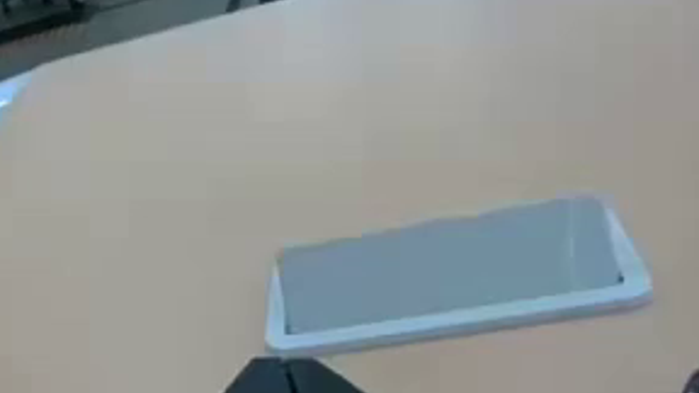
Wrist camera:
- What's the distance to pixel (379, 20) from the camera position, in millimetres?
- approximately 800 millimetres
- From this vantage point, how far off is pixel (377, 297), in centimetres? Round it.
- approximately 40 centimetres
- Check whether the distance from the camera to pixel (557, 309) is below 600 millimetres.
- yes
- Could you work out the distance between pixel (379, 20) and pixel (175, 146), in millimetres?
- approximately 262 millimetres
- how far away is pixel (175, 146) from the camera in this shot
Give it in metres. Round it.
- approximately 0.65 metres
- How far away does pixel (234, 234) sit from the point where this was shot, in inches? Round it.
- approximately 20 inches
